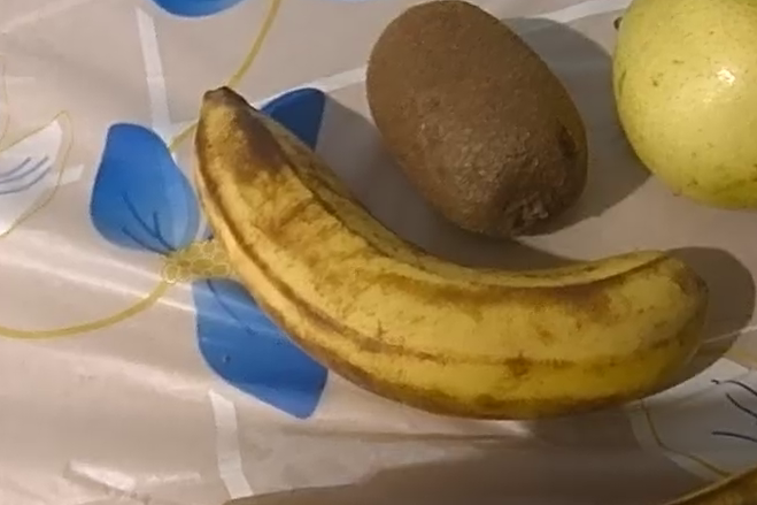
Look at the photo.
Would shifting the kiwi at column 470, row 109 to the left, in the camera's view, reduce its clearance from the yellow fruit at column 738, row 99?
no
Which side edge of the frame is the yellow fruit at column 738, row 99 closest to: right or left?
right
